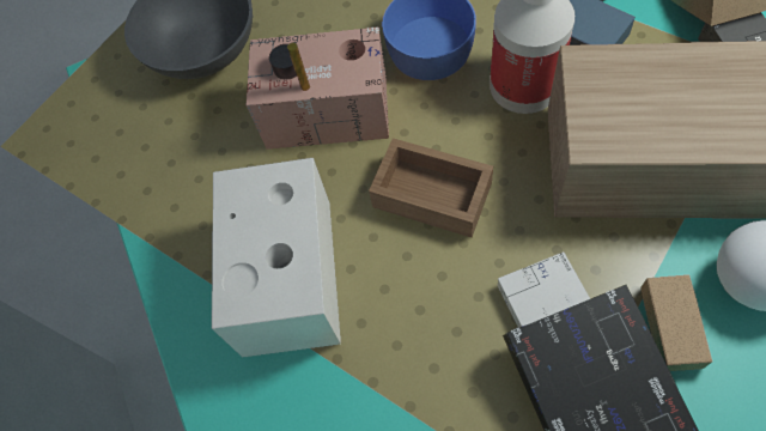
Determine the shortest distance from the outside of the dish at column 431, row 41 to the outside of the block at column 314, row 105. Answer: 1.1 cm
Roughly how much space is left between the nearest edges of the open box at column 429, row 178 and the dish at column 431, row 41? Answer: 8.3 cm
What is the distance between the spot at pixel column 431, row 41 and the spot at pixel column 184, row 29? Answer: 25.6 cm
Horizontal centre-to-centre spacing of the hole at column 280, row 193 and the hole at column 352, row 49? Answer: 15.1 cm
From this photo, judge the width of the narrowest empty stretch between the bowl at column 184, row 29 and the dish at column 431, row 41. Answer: 12.5 cm
